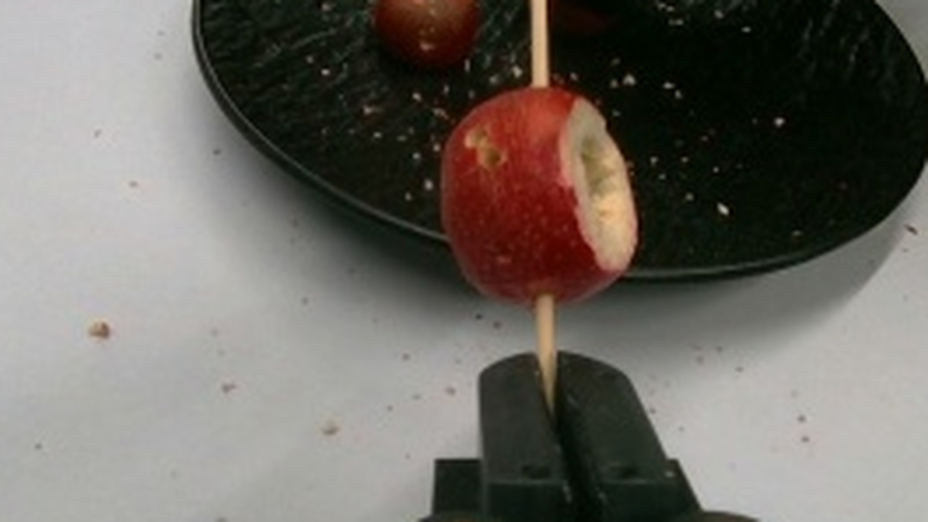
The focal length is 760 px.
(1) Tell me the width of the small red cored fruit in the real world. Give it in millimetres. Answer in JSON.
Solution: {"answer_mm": 22}
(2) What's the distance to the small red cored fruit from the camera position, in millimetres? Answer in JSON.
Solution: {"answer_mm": 83}
